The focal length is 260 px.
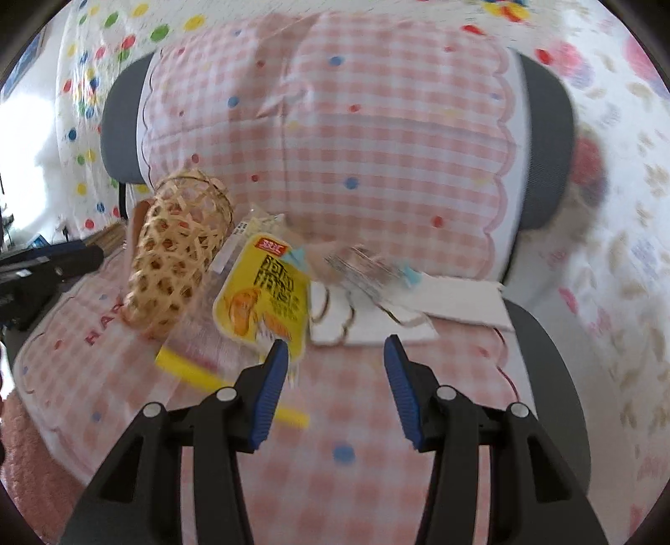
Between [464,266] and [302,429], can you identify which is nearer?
[302,429]

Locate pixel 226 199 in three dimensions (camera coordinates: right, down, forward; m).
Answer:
(-0.103, -0.080, 0.222)

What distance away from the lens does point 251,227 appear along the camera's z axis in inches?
9.78

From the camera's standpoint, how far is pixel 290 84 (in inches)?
9.37

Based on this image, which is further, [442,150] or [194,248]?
[442,150]

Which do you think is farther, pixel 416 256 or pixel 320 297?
pixel 416 256

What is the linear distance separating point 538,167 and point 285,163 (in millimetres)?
323

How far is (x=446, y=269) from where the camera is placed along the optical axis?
0.319 m

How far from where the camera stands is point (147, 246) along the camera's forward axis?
159mm

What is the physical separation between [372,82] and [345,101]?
0.041 meters

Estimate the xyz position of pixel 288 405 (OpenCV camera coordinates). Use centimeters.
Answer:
(-3.3, 8.9, 17.2)

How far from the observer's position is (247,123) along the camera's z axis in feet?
0.864

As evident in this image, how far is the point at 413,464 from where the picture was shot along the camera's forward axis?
0.141 m

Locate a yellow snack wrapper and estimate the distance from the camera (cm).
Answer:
[264,294], 20.8 cm

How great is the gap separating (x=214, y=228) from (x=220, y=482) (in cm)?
19.9

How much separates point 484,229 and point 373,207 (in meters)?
0.147

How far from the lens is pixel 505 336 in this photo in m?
0.237

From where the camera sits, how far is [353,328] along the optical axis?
23.4 centimetres
